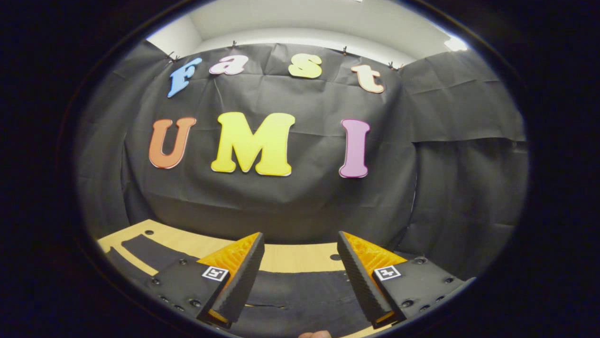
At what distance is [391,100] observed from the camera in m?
0.81

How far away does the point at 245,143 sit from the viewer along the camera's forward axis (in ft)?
2.15

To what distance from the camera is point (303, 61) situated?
795 mm

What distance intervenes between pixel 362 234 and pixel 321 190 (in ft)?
1.32

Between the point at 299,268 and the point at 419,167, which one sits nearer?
the point at 299,268

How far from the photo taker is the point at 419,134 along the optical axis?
77.7 cm

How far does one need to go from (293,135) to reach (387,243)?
0.93 meters

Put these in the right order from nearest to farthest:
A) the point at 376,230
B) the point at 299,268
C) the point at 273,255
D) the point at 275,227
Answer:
the point at 299,268 → the point at 273,255 → the point at 275,227 → the point at 376,230

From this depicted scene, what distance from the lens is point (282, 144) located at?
67.8 centimetres

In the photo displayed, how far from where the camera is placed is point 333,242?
0.70m

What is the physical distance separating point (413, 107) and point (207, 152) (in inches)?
52.78

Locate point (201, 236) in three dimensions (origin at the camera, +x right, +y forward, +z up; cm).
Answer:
(-49.0, 57.4, -37.5)

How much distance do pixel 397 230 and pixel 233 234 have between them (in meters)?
0.96

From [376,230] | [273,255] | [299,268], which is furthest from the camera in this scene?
[376,230]

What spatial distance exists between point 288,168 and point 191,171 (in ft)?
1.50

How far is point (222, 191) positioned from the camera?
1.999 ft

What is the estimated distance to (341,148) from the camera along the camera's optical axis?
71.4 cm

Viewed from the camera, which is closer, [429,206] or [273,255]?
[273,255]

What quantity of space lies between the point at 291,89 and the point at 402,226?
116.2 cm

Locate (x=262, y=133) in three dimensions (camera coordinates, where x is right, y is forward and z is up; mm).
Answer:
(-175, 671, 185)

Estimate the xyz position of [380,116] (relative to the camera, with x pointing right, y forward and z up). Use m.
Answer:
(0.479, 0.776, 0.359)

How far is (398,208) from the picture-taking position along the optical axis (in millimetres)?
759

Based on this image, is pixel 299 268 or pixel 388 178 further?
pixel 388 178
